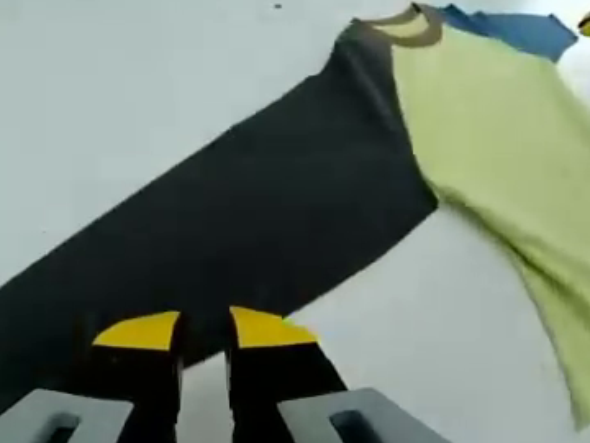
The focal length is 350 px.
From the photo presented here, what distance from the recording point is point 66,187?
0.658 feet

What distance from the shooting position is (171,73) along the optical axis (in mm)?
267

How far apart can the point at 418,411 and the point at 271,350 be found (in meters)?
0.130

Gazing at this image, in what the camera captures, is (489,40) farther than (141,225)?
Yes

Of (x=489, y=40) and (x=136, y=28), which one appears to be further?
(x=489, y=40)

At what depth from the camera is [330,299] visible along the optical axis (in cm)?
19.3

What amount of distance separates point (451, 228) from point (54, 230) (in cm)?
26.2

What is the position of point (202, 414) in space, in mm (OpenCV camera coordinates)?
(-39, 100, 154)

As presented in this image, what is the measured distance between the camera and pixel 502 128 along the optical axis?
28.0cm

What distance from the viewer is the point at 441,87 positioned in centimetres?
29.0

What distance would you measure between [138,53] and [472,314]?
0.352 metres

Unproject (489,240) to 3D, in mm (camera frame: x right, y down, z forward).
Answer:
(141, 20, 223)

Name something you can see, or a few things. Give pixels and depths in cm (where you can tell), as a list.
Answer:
- blue sleeve (507, 31)
- white table (138, 40): 28.9 cm
- dark grey sleeve (236, 204): 21.1 cm

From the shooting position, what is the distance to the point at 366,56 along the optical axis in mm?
289

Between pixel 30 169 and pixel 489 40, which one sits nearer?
pixel 30 169

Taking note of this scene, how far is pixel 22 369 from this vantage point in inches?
5.45

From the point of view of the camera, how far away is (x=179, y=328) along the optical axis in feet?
0.331

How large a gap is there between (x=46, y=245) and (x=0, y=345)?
74 mm
